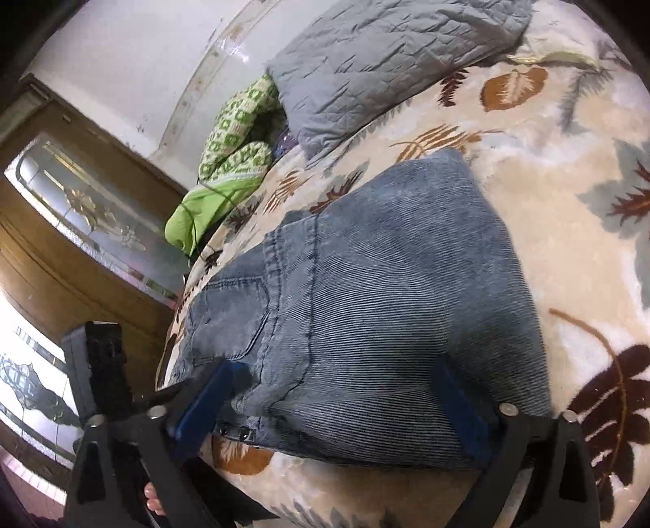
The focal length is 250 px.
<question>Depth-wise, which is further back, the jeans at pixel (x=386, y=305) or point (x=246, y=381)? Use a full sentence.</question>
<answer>Comparing point (x=246, y=381) and the jeans at pixel (x=386, y=305), the more distant object is point (x=246, y=381).</answer>
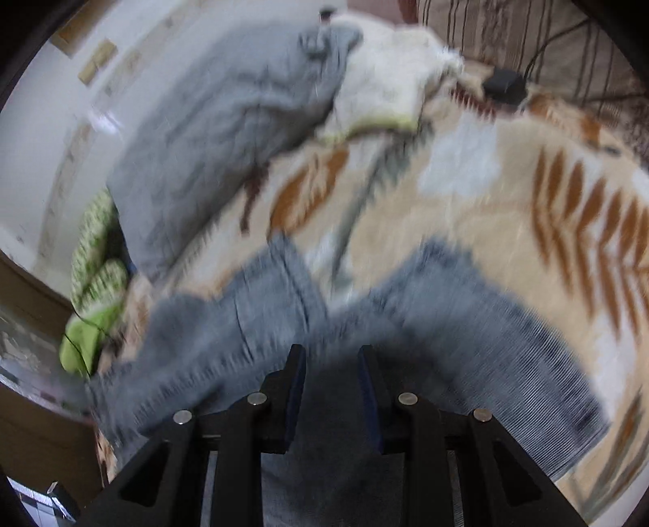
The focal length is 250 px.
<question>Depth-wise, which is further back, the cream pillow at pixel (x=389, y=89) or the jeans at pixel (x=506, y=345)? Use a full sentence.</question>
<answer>Comparing the jeans at pixel (x=506, y=345) and the cream pillow at pixel (x=389, y=89), the more distant object is the cream pillow.</answer>
